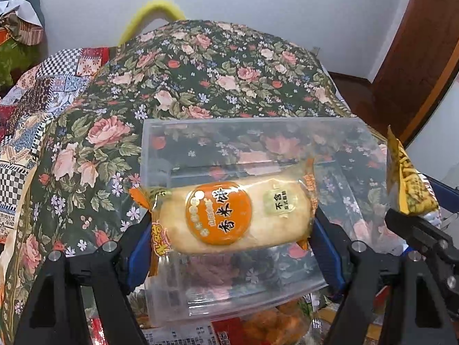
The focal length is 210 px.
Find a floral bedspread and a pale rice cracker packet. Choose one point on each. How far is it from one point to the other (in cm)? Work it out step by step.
Floral bedspread: pixel (218, 70), depth ≈ 49.0 cm
Pale rice cracker packet: pixel (235, 218), depth ≈ 9.2 cm
Offset across the image ≈ 22.4 cm
Depth offset = 49.0 - 9.2 = 39.8 cm
Total distance = sqrt(offset across the image^2 + depth offset^2) = sqrt(22.4^2 + 39.8^2) = 45.7 cm
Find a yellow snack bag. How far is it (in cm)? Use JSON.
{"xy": [407, 180], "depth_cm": 9.5}
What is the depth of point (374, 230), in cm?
21.4
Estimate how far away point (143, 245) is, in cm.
7.6
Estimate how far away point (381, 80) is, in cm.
175.4
